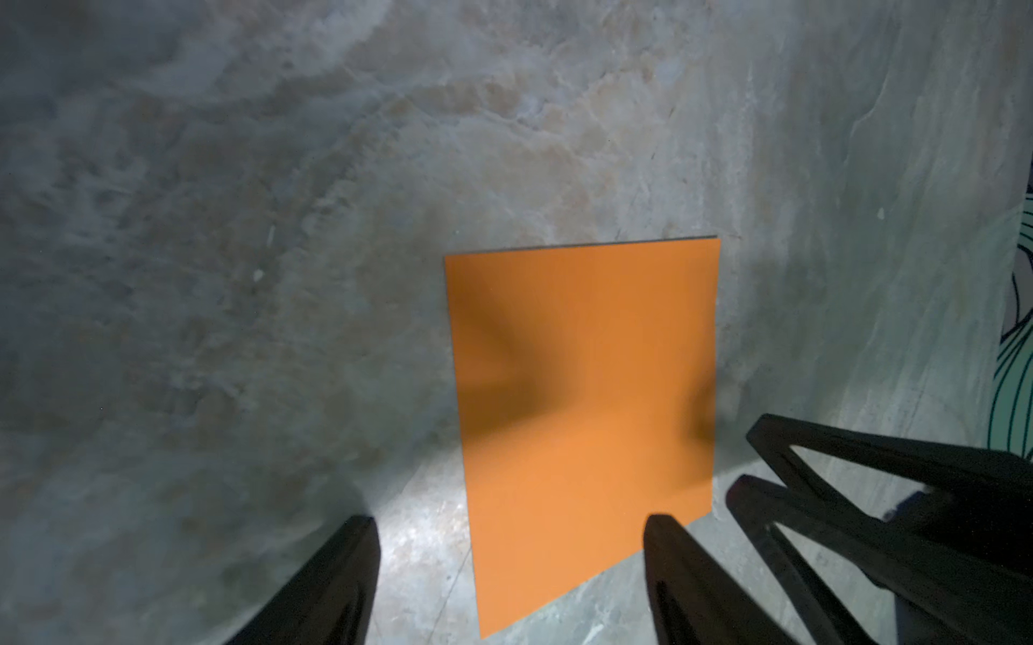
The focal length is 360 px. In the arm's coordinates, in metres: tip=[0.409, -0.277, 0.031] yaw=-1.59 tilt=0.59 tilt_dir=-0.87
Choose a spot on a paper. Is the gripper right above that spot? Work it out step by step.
Paper: at (581, 391)
Spot straight below the gripper: (476, 489)
Offset right in the image ~ 0.041 m
Offset up in the image ~ 0.026 m
Image right, in the arm's axes = (cos(yaw), sin(yaw)) = (cos(-1.59), sin(-1.59)) = (-0.019, -1.000)
Image up, in the arm's axes = (-sin(yaw), cos(yaw)) = (1.000, -0.019)
Move = offset right * image right + offset up * image up = 0.041 * (-0.019, -1.000) + 0.026 * (1.000, -0.019) = (0.025, -0.041) m
Goal = tip + move = (0.409, -0.277) + (0.025, -0.041) = (0.434, -0.318) m
Distance to move = sqrt(0.025**2 + (-0.041)**2) = 0.048 m
Lined up (within 0.02 m)? 0.048 >= 0.02, so no
